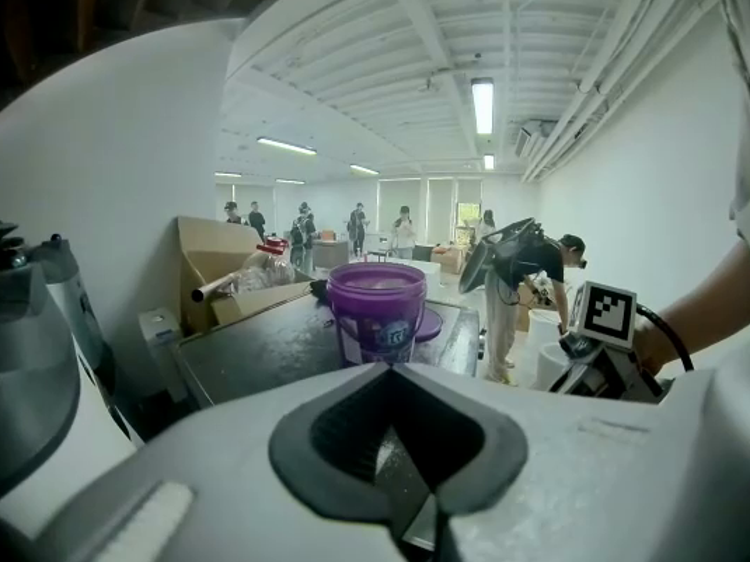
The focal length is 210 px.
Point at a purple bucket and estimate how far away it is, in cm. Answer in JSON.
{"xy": [376, 300], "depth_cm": 27.9}
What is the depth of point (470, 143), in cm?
309.4
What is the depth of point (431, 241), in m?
4.301
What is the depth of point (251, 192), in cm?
417.6
